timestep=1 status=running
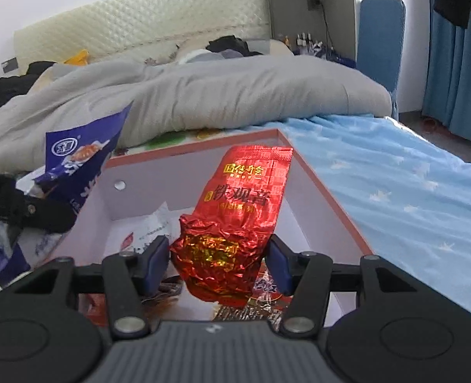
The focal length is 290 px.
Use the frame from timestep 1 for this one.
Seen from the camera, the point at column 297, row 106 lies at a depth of 0.698 meters.
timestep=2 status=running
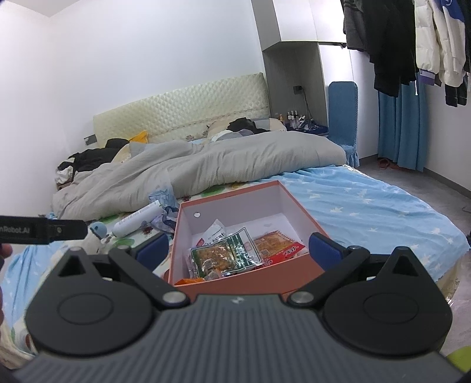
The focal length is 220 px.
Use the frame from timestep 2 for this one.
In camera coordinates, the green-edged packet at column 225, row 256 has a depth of 0.468 meters.
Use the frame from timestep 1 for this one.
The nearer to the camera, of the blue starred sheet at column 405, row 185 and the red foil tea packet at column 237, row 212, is the red foil tea packet.
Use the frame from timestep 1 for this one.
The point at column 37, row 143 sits 0.625 meters from the camera.
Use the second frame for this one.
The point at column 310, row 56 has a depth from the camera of 1.706 meters.
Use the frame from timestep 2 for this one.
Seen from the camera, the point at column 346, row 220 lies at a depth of 0.574 meters.
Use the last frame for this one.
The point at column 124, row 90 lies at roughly 1.854 meters from the camera.
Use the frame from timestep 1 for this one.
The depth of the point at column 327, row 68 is 0.751 meters.
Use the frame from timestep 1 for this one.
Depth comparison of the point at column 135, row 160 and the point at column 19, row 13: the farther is the point at column 19, row 13.
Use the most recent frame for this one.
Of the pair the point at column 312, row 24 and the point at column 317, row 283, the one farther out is the point at column 312, row 24.
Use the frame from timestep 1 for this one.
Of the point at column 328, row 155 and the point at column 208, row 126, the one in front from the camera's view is the point at column 328, row 155.
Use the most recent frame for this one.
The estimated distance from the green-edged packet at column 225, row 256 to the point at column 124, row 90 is 2.103 meters.
